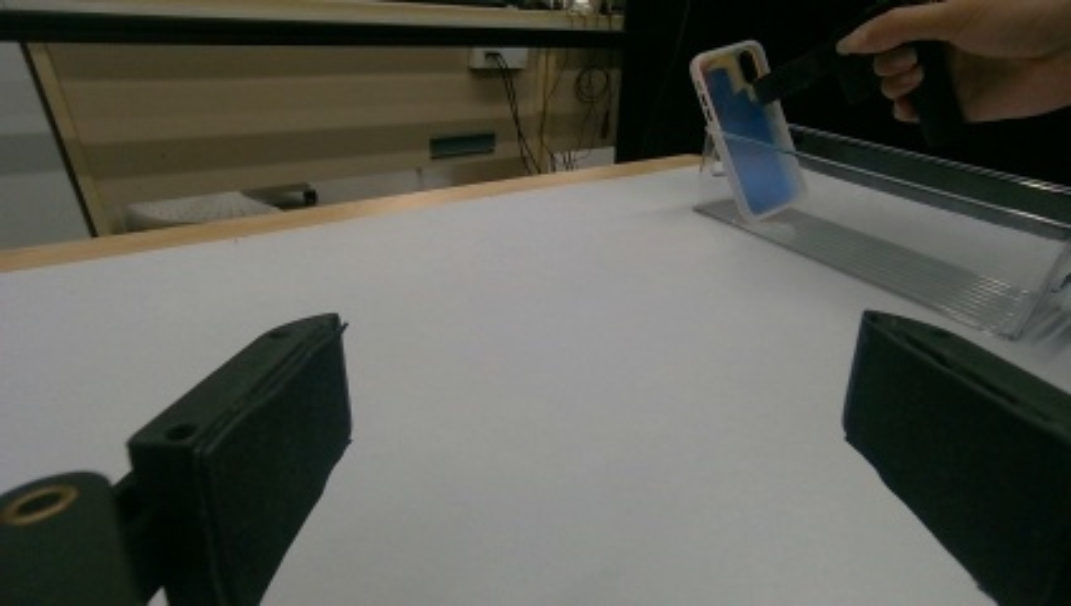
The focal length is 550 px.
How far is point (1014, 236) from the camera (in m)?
0.36
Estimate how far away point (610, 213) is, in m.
0.47
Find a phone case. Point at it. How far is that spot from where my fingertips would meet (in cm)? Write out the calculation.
Where the fingertips would meet: pixel (583, 339), depth ~ 11.4 cm
Phone case: pixel (746, 122), depth ~ 46.5 cm
Ahead = object depth - fingertip depth = 46.5 - 11.4 = 35.1 cm
Right of the fingertips ~ 16.9 cm
Down from the fingertips ~ -16.2 cm
Total distance = sqrt(ahead**2 + right**2 + down**2) = sqrt(35.1**2 + 16.9**2 + (-16.2)**2) = 42.2 cm
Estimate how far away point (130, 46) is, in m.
1.08
